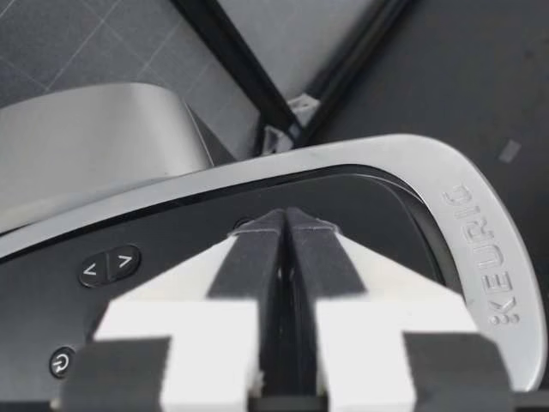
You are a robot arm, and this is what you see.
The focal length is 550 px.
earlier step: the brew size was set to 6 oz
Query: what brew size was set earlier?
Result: 6 oz
Query: closest to cam between pixel 354,91 and pixel 510,343?
Result: Pixel 510,343.
Query: hey which is further back, the point seen at 172,249 or pixel 178,122
Result: Pixel 178,122.
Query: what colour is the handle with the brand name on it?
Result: silver grey
Query: Quick one: depth of pixel 158,89?
Result: 23.5 centimetres.
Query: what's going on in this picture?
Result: a black and white gripper is reaching over the top of a keurig coffee maker with a silver handle.
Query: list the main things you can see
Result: gripper fingers, keurig machine, handle, buttons, tiled surface
